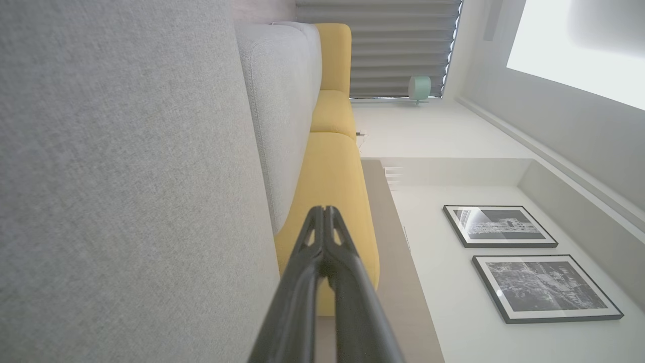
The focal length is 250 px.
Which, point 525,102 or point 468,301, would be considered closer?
point 468,301

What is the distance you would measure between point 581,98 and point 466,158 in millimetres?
952

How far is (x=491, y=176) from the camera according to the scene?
208.9cm

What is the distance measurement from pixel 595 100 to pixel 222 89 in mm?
2594

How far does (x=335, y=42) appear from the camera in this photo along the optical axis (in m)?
2.49

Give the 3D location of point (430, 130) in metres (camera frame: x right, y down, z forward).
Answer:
(1.118, -0.643, 2.533)

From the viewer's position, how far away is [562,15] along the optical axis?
1855mm

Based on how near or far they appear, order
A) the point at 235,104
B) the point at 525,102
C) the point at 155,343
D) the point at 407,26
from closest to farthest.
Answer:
the point at 155,343, the point at 235,104, the point at 525,102, the point at 407,26

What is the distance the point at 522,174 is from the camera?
206.2 cm

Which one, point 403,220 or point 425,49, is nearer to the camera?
point 403,220

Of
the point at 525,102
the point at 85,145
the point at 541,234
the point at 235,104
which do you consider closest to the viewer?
the point at 85,145

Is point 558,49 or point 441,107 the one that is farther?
point 441,107

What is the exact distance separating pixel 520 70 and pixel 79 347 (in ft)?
10.77

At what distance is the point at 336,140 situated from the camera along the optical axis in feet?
5.11

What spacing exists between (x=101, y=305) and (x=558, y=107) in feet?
9.60

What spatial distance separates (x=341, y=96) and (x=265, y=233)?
2328mm

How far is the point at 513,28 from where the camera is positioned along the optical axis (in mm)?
2499

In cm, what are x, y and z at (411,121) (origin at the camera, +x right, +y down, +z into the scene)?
(101.5, -80.8, 278.3)

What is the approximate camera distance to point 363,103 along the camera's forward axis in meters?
3.37

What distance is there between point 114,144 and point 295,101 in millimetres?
713

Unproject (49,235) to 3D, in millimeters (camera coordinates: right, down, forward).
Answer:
(-124, 20, 105)

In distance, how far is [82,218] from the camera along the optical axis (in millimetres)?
120

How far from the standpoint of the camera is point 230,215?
0.28m
